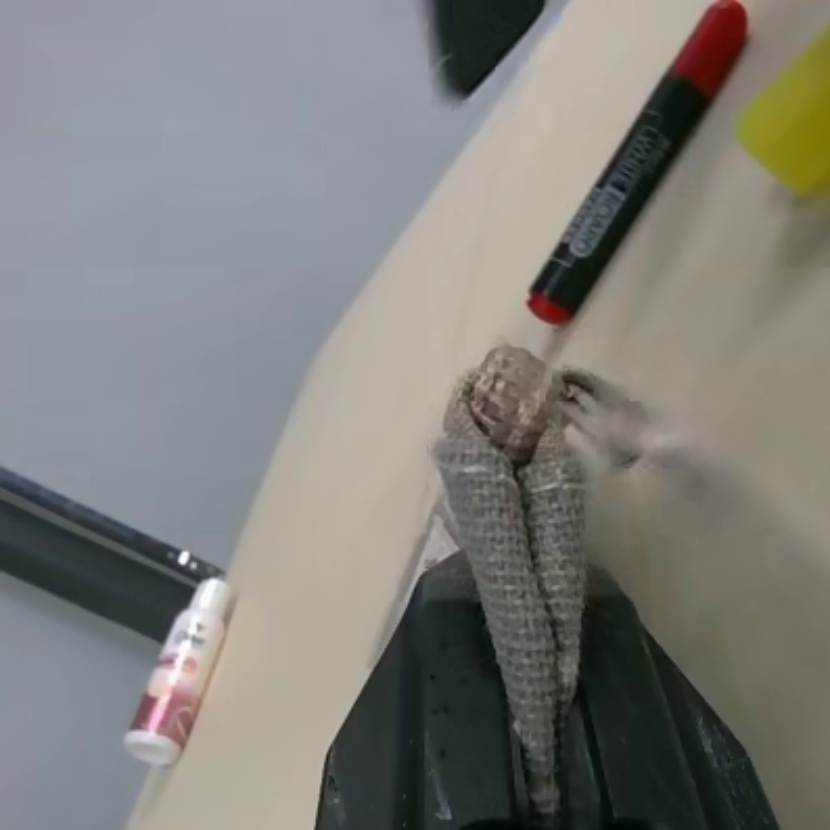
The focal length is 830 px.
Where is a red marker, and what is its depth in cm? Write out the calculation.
Position in the image: (638, 166)
Opposite edges: (620, 149), (662, 176)
Apparent size = √((662 - 620)² + (176 - 149)²) = 50 px
Actual size ≈ 1.5 cm
Distance from the camera = focal length · actual size / apparent size = 830 · 1.5 / 50 = 24.9 cm
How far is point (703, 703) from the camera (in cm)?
6.9
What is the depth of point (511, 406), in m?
0.08
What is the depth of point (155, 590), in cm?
84.5
